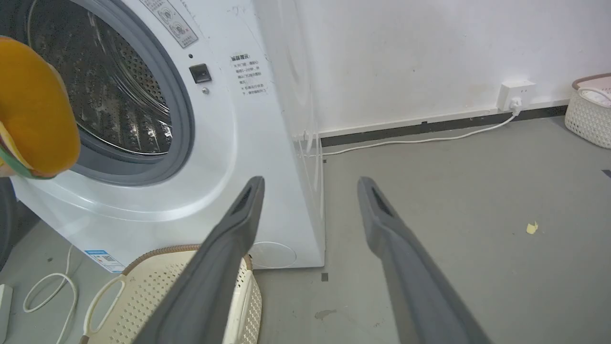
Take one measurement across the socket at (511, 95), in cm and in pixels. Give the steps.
Actual size ≈ 11.7 cm
Opposite edges: (498, 97), (535, 94)
Size in the image = √((535 − 498)² + (97 − 94)²) = 37 px
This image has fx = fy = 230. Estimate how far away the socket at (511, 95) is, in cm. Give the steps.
Distance from the camera = focal length × actual size ÷ size in the image = 230 × 11.7 ÷ 37 = 72.7 cm
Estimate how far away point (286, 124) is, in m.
0.314
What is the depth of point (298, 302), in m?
0.518
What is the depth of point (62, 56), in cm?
39.2
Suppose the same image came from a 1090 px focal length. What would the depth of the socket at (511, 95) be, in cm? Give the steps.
Distance from the camera = focal length × actual size ÷ size in the image = 1090 × 11.7 ÷ 37 = 344.7 cm
